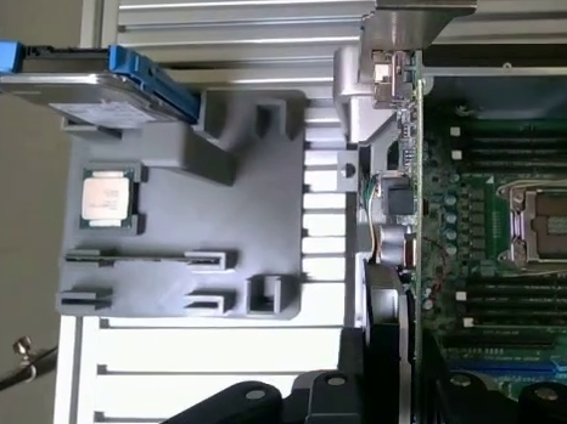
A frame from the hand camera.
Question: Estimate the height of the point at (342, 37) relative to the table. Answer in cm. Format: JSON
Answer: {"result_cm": 0.0}

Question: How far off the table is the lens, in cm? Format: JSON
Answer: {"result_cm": 43.7}

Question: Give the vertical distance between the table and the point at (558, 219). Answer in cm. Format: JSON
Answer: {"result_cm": 2.7}

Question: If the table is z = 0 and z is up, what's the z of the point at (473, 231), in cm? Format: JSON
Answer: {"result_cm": 3.0}

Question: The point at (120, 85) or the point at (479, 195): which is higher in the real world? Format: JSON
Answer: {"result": "point at (120, 85)"}

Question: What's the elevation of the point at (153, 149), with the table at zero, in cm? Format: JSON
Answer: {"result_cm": 14.7}

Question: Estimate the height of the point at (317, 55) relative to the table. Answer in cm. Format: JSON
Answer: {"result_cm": 0.0}

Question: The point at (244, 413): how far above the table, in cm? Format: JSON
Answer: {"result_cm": 34.0}

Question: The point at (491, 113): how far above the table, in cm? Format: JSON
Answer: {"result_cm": 3.1}

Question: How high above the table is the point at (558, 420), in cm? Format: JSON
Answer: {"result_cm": 33.8}

